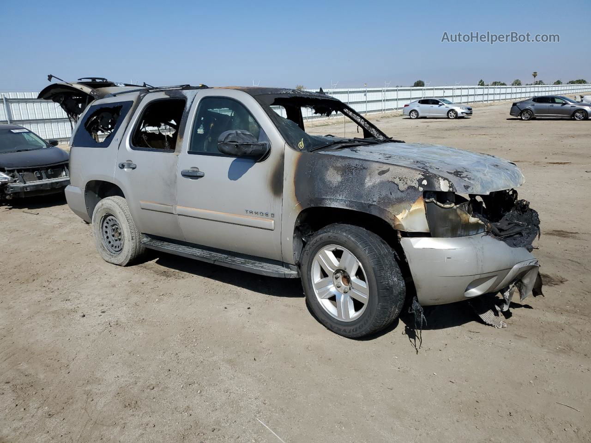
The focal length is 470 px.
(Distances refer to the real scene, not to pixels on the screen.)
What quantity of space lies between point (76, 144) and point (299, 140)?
10.5 feet

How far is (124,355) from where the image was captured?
3.58 metres

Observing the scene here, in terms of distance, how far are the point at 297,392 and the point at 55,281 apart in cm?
341

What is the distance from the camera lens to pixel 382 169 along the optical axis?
3387mm

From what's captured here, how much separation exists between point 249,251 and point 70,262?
2.81 meters

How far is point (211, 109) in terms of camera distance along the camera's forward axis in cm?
443

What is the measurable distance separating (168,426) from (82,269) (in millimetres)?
3301

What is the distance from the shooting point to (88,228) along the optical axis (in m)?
7.45

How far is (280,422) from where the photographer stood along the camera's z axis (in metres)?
2.78

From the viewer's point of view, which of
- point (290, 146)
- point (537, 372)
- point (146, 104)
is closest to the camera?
point (537, 372)

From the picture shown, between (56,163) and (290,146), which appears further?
(56,163)

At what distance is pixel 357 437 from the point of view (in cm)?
264

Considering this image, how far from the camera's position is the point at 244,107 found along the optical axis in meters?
4.19

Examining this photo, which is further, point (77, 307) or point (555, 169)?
point (555, 169)

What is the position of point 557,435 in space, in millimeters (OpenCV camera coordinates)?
(1436, 1175, 2580)

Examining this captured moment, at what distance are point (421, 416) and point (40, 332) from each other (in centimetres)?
316

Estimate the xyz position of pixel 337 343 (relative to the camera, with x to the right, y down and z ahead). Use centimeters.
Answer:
(32, 95, 364)

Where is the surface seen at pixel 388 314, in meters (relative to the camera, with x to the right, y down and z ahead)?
(0.68, 0.68, 3.42)

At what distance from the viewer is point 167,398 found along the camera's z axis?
119 inches

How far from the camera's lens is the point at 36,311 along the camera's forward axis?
14.5 ft

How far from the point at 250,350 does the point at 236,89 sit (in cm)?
230

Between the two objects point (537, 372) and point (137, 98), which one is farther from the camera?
point (137, 98)

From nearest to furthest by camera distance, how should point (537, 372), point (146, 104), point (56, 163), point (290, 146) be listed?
point (537, 372) → point (290, 146) → point (146, 104) → point (56, 163)
